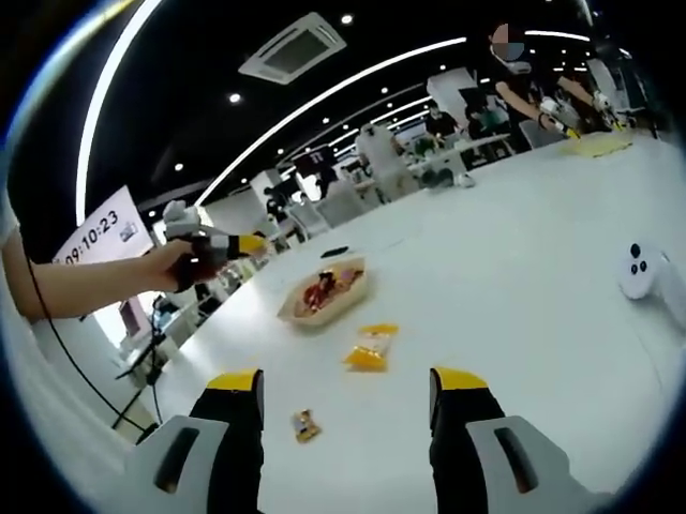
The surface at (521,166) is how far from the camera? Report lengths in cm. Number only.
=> 60.1
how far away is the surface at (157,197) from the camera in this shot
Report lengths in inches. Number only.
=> 128.3
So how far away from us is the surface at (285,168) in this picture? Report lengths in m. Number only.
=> 5.206
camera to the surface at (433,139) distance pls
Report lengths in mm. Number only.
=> 2704
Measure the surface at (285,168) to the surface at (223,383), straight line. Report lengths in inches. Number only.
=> 231.8
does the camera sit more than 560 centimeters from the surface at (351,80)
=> No.
